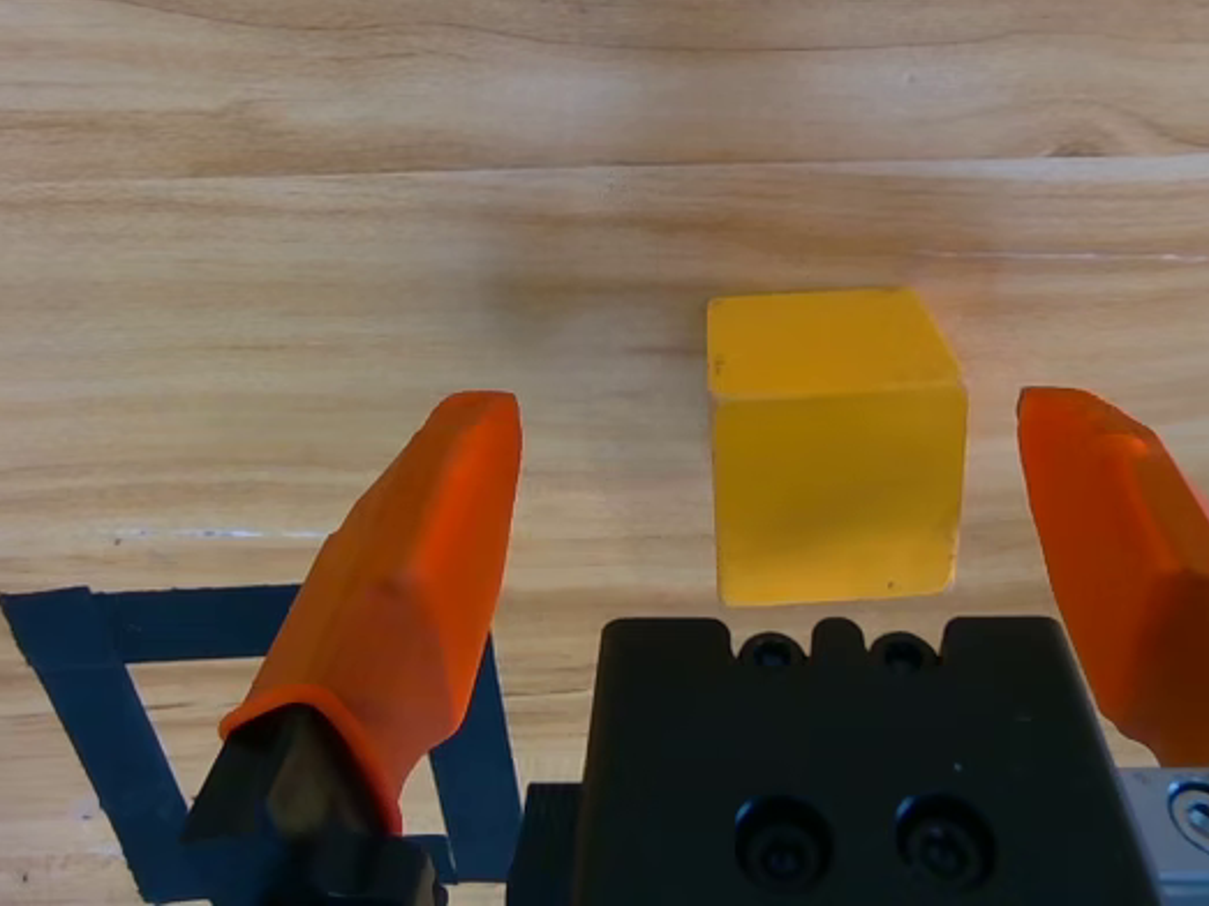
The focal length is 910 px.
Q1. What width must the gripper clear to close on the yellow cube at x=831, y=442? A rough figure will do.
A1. 37 mm

